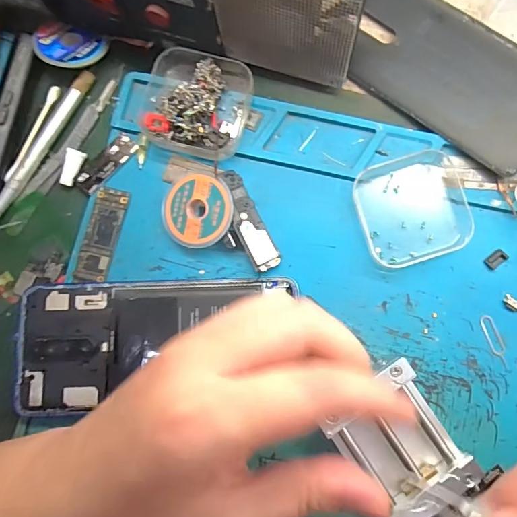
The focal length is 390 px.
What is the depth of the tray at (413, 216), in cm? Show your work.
Opposite edges: (360, 224), (464, 191)
True size: about 6.8 cm
Size in pixels = sqrt((464 - 360)^2 + (224 - 191)^2) = 109 px
Depth = focal length * true size / size in pixels = 390 * 6.8 / 109 = 24.3 cm
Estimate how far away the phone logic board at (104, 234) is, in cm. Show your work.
Opposite edges: (113, 188), (85, 281)
True size: about 6.0 cm
Size in pixels = sqrt((113 - 85)^2 + (281 - 188)^2) = 97 px
Depth = focal length * true size / size in pixels = 390 * 6.0 / 97 = 24.1 cm
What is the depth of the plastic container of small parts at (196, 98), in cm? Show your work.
Opposite edges: (148, 86), (250, 111)
True size: about 6.6 cm
Size in pixels = sqrt((250 - 148)^2 + (111 - 86)^2) = 105 px
Depth = focal length * true size / size in pixels = 390 * 6.6 / 105 = 24.5 cm
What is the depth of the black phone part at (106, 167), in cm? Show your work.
Opposite edges: (76, 188), (132, 138)
True size: about 4.8 cm
Size in pixels = sqrt((132 - 76)^2 + (188 - 138)^2) = 75 px
Depth = focal length * true size / size in pixels = 390 * 4.8 / 75 = 25.0 cm
